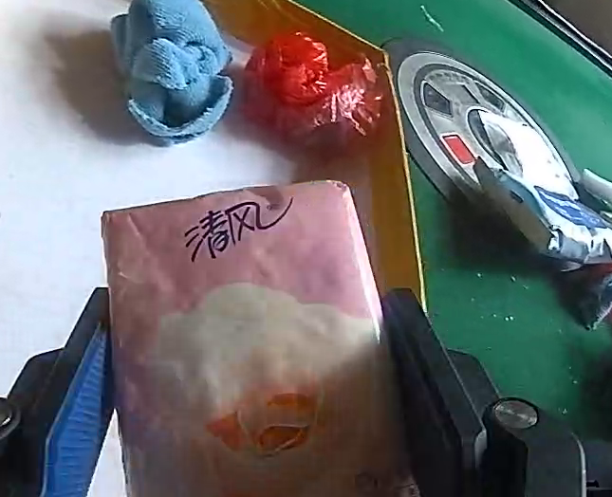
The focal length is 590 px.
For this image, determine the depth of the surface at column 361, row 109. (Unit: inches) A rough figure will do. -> Roughly 11 inches
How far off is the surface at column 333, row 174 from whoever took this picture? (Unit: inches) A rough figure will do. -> Roughly 11 inches
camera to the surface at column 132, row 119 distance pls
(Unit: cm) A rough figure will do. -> Roughly 24 centimeters
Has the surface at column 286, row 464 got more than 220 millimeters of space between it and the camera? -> No
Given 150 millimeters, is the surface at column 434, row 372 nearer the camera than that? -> Yes
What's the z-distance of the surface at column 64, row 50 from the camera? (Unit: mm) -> Roughly 245 millimeters
